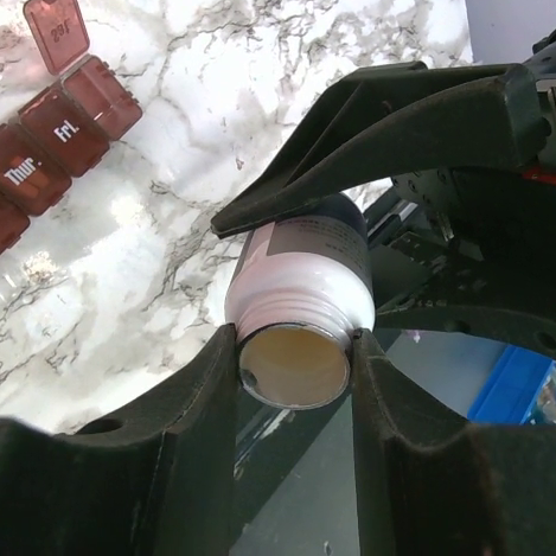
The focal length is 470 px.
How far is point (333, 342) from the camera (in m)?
0.130
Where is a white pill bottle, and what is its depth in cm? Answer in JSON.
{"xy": [298, 300], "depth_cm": 13.5}
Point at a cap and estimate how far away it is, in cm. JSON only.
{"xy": [11, 161], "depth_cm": 21.6}
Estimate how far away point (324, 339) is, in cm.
13.2
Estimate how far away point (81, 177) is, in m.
0.263
